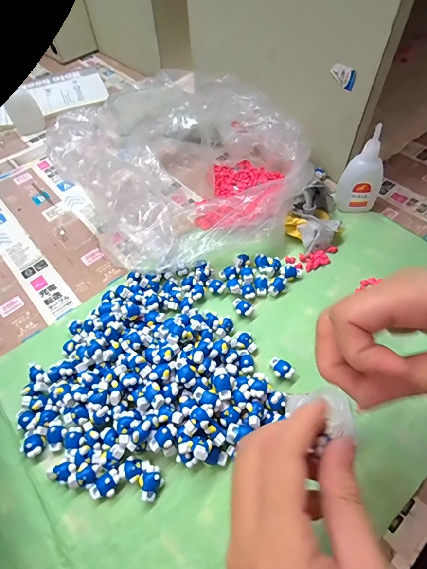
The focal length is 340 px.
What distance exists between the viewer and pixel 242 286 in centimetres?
33.5

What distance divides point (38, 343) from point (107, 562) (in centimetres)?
18.6

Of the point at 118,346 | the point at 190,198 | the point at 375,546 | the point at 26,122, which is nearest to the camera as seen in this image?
the point at 375,546

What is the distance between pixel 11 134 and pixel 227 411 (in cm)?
54.1

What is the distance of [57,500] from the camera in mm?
243

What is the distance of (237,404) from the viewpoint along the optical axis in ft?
0.83

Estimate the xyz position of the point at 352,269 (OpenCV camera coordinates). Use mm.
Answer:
(145, -16, 349)

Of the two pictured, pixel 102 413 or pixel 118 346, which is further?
pixel 118 346

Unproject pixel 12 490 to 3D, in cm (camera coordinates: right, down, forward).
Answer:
(-14.8, 15.2, 24.7)

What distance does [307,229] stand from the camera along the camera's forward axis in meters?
0.36

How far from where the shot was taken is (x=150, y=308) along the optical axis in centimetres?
31.2

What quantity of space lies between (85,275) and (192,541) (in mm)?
260

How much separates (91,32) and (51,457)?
76.0cm

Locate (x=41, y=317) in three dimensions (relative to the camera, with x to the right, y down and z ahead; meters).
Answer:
(-0.171, 0.033, 0.334)

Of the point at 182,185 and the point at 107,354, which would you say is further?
the point at 182,185

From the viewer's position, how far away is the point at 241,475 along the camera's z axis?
156 millimetres

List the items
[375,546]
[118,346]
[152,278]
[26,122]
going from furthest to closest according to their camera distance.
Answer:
[26,122] > [152,278] > [118,346] > [375,546]

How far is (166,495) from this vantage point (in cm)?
24.1

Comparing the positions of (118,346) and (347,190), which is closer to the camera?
(118,346)

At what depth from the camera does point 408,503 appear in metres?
0.23

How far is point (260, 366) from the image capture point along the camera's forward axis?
0.29 metres

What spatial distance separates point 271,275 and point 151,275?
122 millimetres
